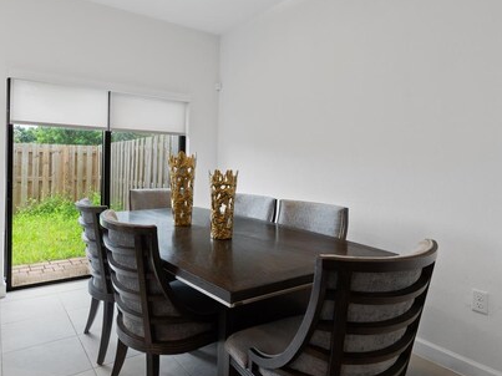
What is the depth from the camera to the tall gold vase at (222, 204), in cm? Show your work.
Edge pixels: (224, 170), (224, 240)
Real size across the view ≈ 37.0 cm
Apparent size = 240 - 170 = 70 px
Focal length ≈ 350 px
Distance from the camera = focal length * real size / apparent size = 350 * 37.0 / 70 = 185.0 cm
